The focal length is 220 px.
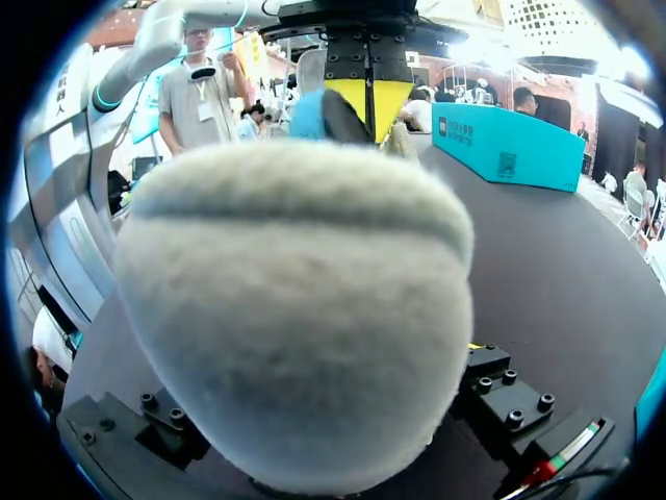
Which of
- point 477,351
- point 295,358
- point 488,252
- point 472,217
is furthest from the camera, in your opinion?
point 472,217

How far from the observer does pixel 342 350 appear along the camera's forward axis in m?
0.037

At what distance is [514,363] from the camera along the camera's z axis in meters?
0.096

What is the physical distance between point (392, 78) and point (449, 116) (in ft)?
1.599

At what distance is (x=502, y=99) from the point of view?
3351 mm

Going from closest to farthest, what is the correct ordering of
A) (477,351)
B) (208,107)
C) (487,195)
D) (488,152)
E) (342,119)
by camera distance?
(477,351) < (342,119) < (487,195) < (488,152) < (208,107)

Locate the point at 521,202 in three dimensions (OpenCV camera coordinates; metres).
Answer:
(0.273, -0.084, 0.257)

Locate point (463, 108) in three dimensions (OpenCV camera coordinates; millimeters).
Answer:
(244, -311, 338)

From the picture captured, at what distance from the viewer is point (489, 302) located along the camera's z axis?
138mm

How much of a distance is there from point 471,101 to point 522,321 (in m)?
5.051

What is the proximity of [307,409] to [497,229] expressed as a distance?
0.842ft

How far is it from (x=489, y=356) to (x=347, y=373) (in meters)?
0.061

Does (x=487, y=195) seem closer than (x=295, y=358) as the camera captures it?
No

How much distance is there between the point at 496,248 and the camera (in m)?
0.184

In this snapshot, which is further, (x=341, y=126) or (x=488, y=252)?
(x=488, y=252)

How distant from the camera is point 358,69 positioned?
3.12 inches

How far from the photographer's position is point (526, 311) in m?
0.123

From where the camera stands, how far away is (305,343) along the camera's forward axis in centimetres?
3.7

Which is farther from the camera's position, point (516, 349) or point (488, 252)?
point (488, 252)

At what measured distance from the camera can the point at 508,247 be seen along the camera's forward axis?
0.182 meters

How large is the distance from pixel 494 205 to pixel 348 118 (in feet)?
0.863

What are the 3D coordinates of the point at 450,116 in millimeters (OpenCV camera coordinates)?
(249, -343, 414)
